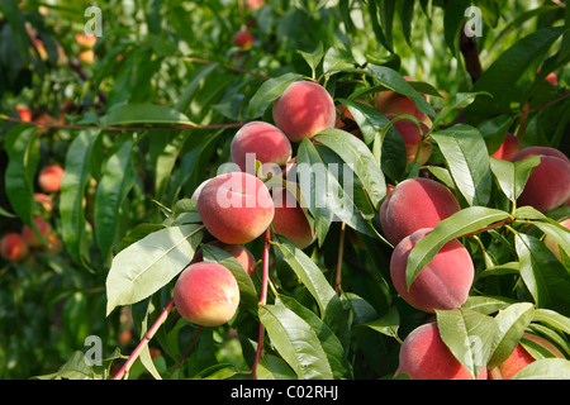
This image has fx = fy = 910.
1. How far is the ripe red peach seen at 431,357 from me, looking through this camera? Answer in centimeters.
roughly 68.1 cm
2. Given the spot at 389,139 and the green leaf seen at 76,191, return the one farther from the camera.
the green leaf seen at 76,191
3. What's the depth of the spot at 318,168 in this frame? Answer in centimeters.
roughly 78.8 cm
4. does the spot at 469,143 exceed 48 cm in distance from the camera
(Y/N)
Y
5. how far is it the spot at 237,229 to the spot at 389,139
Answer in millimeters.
roughly 184 mm
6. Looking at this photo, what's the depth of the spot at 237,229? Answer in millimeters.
roughly 756 mm
